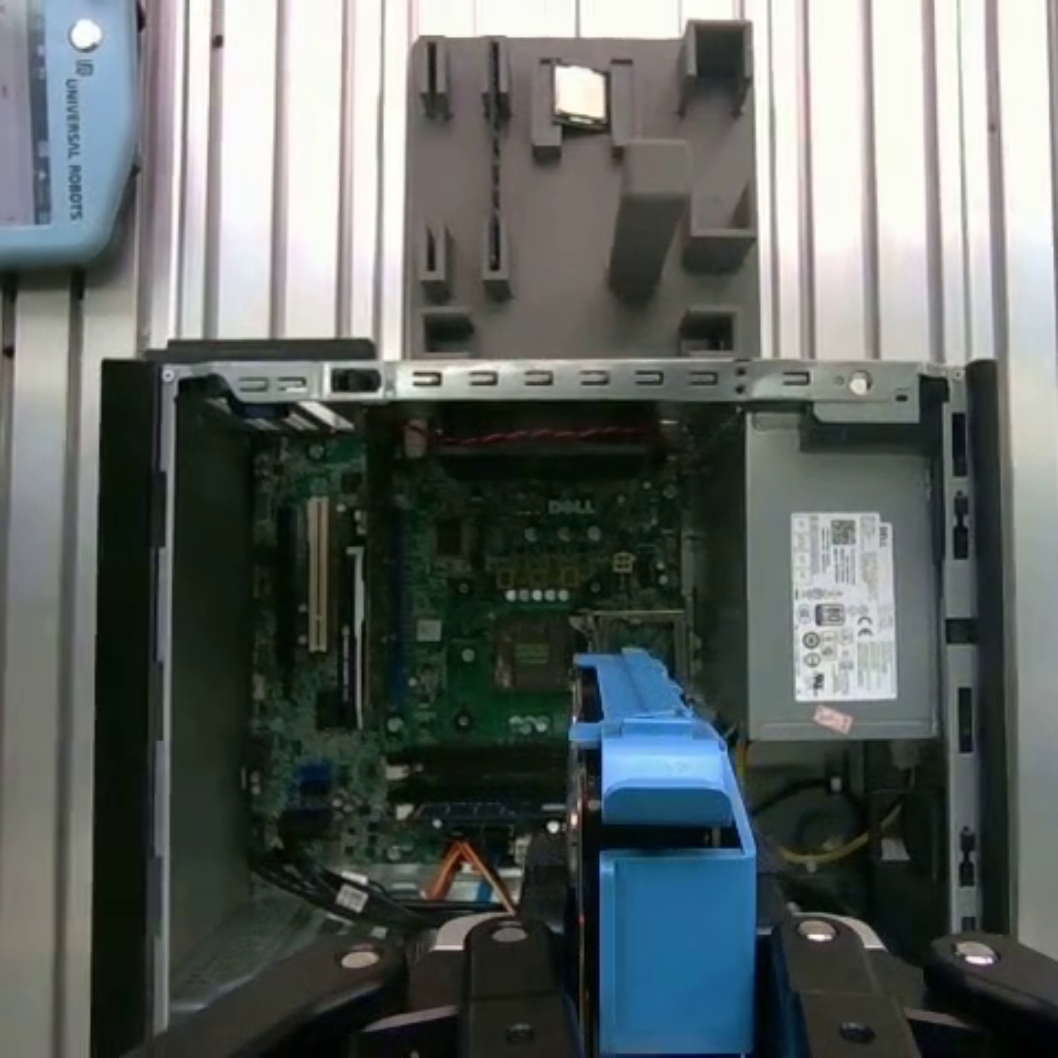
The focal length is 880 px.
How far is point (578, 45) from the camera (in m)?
0.526
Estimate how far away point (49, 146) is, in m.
0.489
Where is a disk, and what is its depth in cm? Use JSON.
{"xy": [662, 862], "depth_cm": 12.0}
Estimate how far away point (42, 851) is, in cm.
50.2
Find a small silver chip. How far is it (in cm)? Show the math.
Pixel: (578, 93)
Opposite edges: (580, 67), (580, 126)
Size in pixels = 126 - 67 = 59 px
Physical size ≈ 3.6 cm
Distance = focal length * physical size / size in pixels = 880 * 3.6 / 59 = 53.7 cm
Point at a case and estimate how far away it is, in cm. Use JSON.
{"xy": [135, 664], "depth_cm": 33.9}
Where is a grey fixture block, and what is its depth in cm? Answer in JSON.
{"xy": [576, 199], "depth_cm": 52.1}
